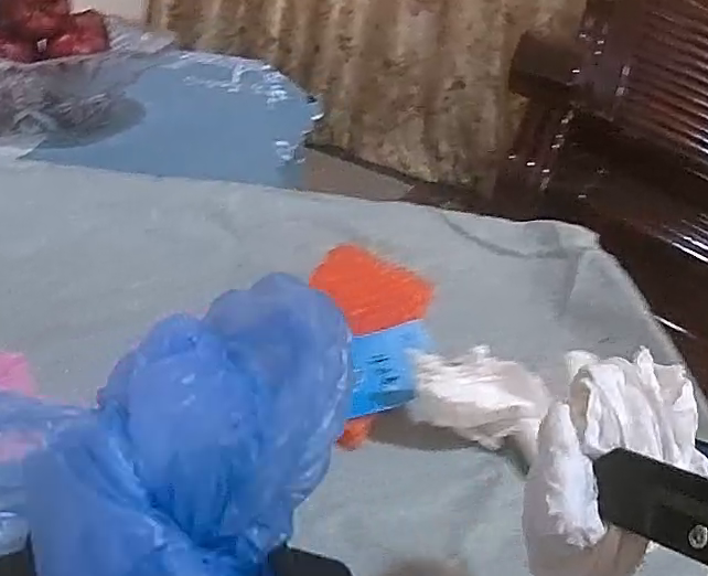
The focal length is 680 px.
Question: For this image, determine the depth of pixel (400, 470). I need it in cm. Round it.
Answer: ~30 centimetres

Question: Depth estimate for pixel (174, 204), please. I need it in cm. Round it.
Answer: ~45 centimetres

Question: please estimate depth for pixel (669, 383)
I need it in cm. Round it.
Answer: ~18 centimetres

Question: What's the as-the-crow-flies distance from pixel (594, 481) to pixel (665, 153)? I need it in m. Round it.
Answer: ~1.77 metres

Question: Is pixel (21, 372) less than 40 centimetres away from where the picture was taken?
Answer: Yes

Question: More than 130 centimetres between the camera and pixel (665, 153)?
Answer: Yes

